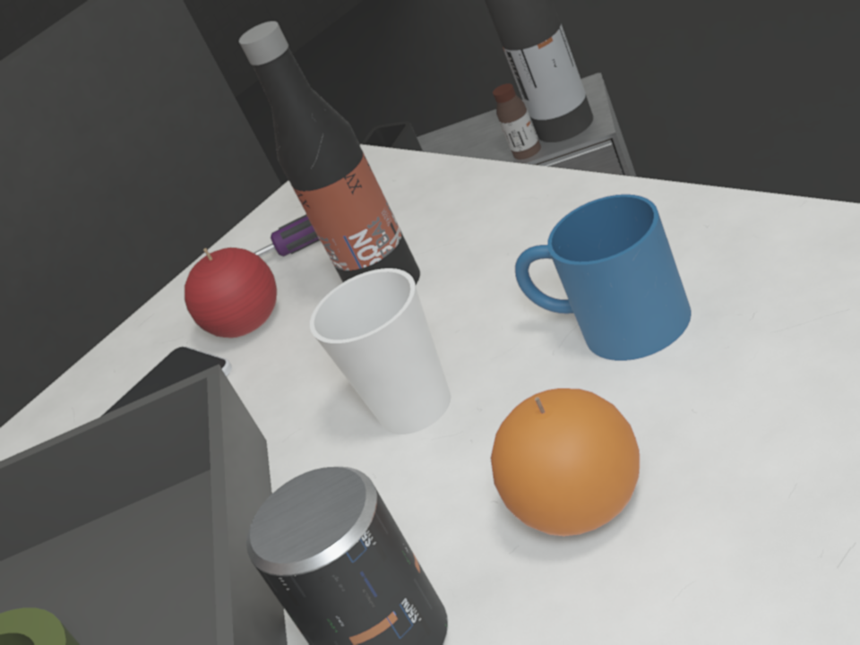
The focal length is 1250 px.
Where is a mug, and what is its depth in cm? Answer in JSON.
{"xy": [619, 288], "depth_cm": 78.3}
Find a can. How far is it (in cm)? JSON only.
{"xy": [343, 563], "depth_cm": 62.2}
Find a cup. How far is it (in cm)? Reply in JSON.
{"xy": [387, 353], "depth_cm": 79.8}
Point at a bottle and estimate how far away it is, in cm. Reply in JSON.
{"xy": [326, 166], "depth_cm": 91.1}
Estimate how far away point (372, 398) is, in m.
0.828
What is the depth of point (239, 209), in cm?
138.8
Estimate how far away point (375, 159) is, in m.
1.191
